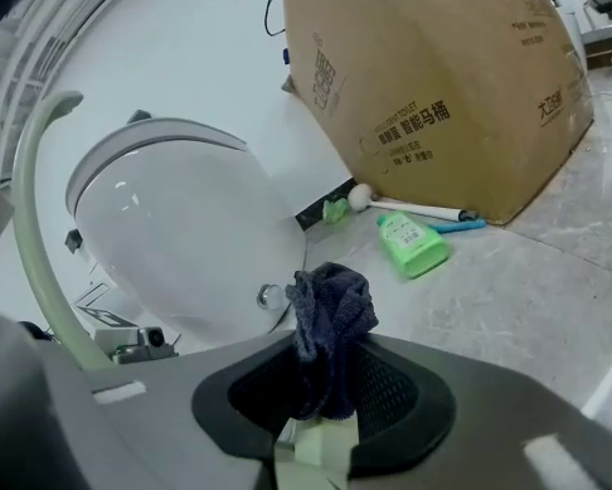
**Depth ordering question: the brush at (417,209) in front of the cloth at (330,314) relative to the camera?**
no

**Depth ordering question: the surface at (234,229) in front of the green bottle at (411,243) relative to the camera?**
no

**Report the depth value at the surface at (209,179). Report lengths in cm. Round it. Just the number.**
38

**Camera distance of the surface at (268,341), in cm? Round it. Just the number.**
9

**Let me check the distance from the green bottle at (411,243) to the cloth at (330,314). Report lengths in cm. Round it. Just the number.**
22

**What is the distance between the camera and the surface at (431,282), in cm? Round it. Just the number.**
23

